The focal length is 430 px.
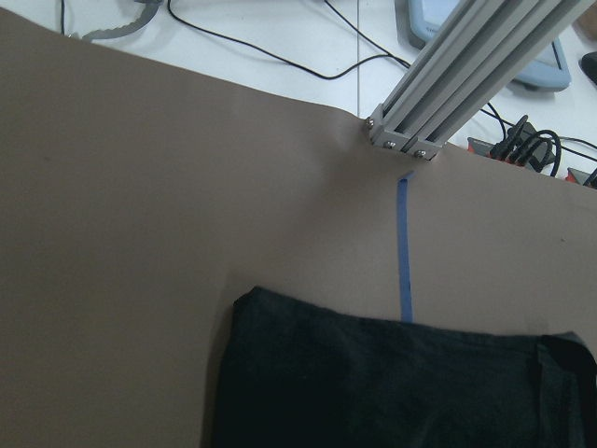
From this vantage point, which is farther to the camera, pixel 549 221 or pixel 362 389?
pixel 549 221

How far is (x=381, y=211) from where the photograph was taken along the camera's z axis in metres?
0.376

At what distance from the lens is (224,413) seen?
266 millimetres

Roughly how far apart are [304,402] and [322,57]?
462 mm

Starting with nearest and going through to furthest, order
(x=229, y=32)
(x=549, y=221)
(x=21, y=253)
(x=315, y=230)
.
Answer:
(x=21, y=253)
(x=315, y=230)
(x=549, y=221)
(x=229, y=32)

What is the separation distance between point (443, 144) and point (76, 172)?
11.95 inches

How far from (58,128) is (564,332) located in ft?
1.470

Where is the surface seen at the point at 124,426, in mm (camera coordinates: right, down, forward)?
(-100, 115, 249)

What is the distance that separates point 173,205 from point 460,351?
0.807ft

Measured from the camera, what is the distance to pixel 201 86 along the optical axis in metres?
0.368

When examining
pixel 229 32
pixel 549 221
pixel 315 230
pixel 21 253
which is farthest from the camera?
pixel 229 32

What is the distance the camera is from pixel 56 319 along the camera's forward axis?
0.853 ft

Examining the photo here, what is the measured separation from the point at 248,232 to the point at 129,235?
8.4cm

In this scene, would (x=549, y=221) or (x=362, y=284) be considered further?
(x=549, y=221)

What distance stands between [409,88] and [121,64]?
23.3cm

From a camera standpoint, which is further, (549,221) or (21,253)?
(549,221)

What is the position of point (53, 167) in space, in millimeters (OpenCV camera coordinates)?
(-169, -41, 299)

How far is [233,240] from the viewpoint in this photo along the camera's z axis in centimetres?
32.0

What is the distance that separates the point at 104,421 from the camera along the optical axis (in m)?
0.247

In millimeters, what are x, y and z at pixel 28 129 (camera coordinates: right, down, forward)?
(-190, -68, 304)

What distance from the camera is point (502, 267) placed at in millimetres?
394

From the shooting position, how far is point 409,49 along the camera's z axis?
66.1cm

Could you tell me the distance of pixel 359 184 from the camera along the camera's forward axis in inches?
14.93
